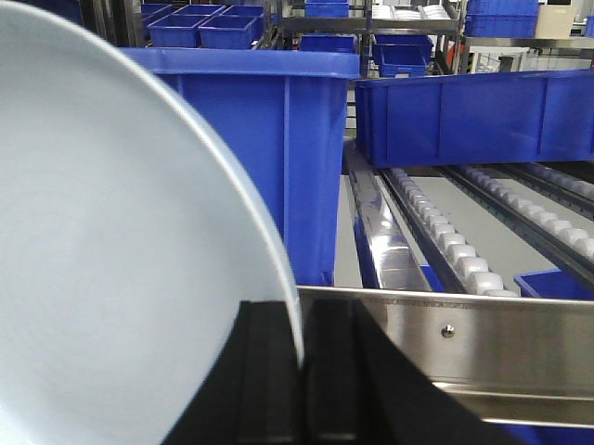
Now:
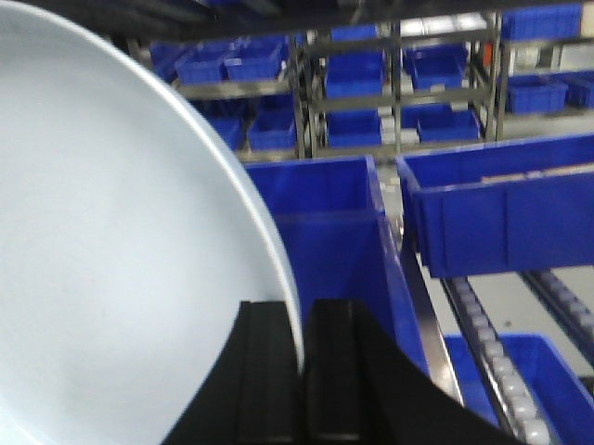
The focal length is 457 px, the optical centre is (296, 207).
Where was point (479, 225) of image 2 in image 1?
[417, 118]
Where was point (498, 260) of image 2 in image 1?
[432, 153]
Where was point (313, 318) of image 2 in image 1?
on the gripper
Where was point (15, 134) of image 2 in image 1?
out of view
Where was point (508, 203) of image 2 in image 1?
[443, 97]
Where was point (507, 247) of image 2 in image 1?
[440, 140]
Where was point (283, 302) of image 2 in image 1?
on the gripper
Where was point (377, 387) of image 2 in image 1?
on the gripper
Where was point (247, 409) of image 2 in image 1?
on the gripper
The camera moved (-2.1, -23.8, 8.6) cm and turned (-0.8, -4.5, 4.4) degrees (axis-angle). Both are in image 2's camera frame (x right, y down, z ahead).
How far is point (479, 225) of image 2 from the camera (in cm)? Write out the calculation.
In image 1: (417, 118)
Lens distortion: small
Without the rotation = (417, 118) rotated by (0.8, 4.5, -4.4) degrees = (449, 98)
Shift in y = 98 − 225 = -127 px
Pixels from centre = 98 − 207 = -109 px
Depth = (focal length × move down − pixels from centre × move ahead) ÷ shift = (457 × (-23.8) − (-109) × 8.6) ÷ (-127) = (-10876.6 − (-937.4)) ÷ (-127) = -9939.2 ÷ (-127) = 78.3 cm
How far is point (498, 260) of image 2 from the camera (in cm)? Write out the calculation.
In image 1: (432, 153)
Lens distortion: small
Without the rotation = (432, 153) rotated by (0.8, 4.5, -4.4) degrees = (467, 133)
Shift in y = 133 − 260 = -127 px
Pixels from centre = 133 − 207 = -74 px
Depth = (focal length × move down − pixels from centre × move ahead) ÷ shift = (457 × (-23.8) − (-74) × 8.6) ÷ (-127) = (-10876.6 − (-636.4)) ÷ (-127) = -10240.2 ÷ (-127) = 80.6 cm
